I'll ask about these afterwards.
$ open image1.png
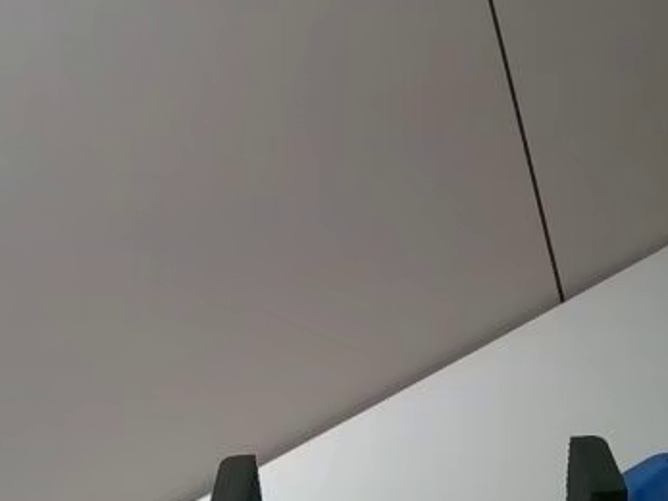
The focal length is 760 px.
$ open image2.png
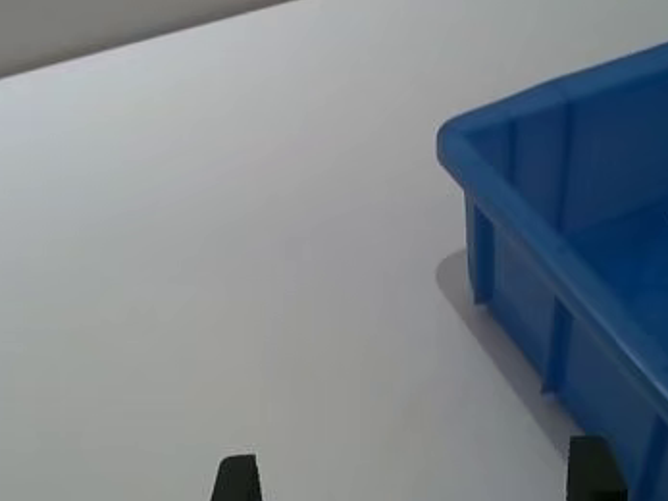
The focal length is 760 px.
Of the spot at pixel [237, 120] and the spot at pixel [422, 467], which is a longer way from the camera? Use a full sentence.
From the camera's viewpoint, the farther of the spot at pixel [237, 120] and the spot at pixel [422, 467] is the spot at pixel [237, 120].

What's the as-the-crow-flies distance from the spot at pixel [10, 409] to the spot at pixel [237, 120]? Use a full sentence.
The segment joining the spot at pixel [10, 409] and the spot at pixel [237, 120] has a length of 0.180 m.

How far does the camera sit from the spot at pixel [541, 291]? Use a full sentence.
The camera sees the spot at pixel [541, 291] at a depth of 0.228 m.

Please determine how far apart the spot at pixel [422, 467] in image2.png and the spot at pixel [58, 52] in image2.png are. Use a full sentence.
From the spot at pixel [422, 467] in image2.png to the spot at pixel [58, 52] in image2.png it is 0.351 m.

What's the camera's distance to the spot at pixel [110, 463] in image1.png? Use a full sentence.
The estimated depth of the spot at pixel [110, 463] in image1.png from the camera is 0.522 m.

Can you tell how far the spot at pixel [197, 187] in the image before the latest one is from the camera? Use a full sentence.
The spot at pixel [197, 187] in the image before the latest one has a depth from the camera of 0.511 m.

